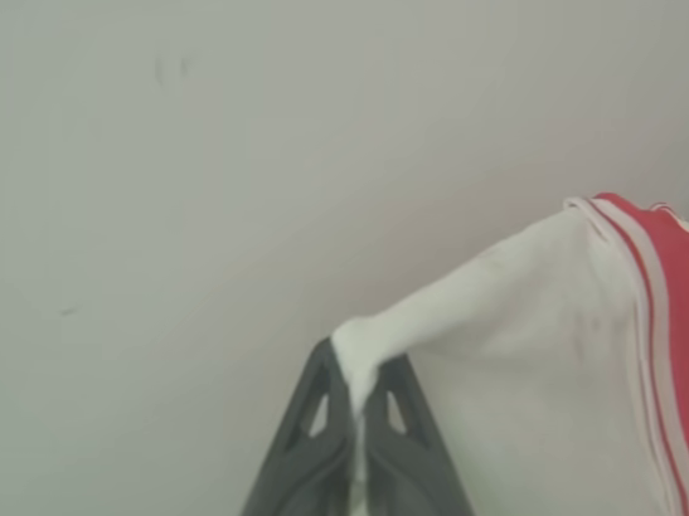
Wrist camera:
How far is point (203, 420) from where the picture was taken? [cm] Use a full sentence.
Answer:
Point (203, 420) is at a depth of 39.0cm.
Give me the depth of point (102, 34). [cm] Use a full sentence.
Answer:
Looking through the camera, point (102, 34) is about 29.4cm away.
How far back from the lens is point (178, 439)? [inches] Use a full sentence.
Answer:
In this image, the depth of point (178, 439) is roughly 15.4in.
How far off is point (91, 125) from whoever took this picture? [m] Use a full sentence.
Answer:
From the lens, point (91, 125) is about 0.308m away.
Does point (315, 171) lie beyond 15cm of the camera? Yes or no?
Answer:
Yes.
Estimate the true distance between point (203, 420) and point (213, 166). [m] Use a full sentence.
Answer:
The vector from point (203, 420) to point (213, 166) has a length of 0.165m.
